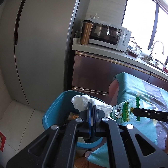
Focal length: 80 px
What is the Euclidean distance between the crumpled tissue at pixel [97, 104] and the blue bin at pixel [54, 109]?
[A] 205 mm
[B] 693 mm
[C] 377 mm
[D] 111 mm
[A] 205 mm
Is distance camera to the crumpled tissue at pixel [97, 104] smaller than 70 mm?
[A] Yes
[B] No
[B] No
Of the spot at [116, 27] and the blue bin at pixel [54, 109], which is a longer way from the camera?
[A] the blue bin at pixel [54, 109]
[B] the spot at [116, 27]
[B] the spot at [116, 27]
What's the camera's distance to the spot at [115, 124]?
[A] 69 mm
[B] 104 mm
[A] 69 mm
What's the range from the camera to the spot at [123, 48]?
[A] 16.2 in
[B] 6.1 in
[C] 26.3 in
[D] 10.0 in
[C] 26.3 in
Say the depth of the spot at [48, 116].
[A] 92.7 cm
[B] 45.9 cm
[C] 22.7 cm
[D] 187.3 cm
[C] 22.7 cm
